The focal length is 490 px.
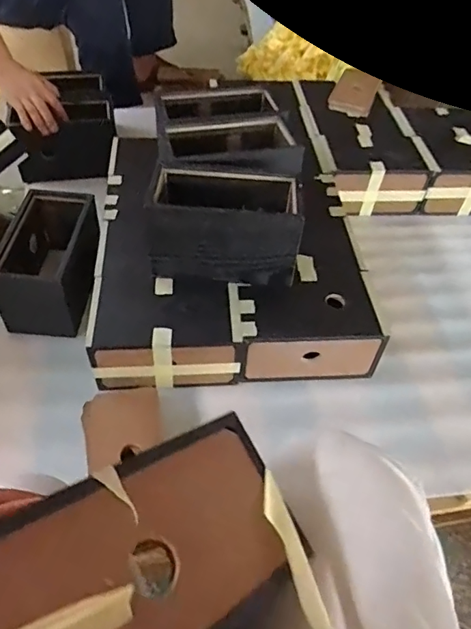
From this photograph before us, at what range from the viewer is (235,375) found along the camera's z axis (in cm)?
73.4

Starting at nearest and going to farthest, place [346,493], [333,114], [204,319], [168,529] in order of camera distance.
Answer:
[168,529]
[346,493]
[204,319]
[333,114]

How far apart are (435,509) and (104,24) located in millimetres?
1285

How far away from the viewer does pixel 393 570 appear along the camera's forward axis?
1.079 ft

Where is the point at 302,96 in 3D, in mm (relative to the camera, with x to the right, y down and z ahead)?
(154, -505, 1130)

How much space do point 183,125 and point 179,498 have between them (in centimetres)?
65.5

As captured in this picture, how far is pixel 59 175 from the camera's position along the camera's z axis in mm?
1013

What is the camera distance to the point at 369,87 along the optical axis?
119.0 cm

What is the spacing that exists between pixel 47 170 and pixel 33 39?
0.65m

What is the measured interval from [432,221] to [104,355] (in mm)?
747

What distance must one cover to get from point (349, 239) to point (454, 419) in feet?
1.07

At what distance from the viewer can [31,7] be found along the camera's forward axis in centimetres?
123.0

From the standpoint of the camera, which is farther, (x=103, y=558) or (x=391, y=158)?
(x=391, y=158)

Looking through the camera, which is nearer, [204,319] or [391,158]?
[204,319]

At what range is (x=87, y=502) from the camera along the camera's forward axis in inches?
10.47

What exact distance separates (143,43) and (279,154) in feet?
3.37

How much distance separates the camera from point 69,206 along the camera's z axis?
0.87 meters

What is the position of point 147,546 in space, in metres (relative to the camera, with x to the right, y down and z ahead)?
(-0.049, 0.129, 0.272)

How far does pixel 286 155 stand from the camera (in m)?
0.76

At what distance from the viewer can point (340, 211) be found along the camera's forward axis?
34.99 inches

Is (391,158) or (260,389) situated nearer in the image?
(260,389)

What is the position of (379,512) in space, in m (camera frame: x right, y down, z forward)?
(0.105, 0.144, 0.355)

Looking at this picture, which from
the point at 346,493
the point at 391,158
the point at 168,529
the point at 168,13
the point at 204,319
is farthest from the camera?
the point at 168,13
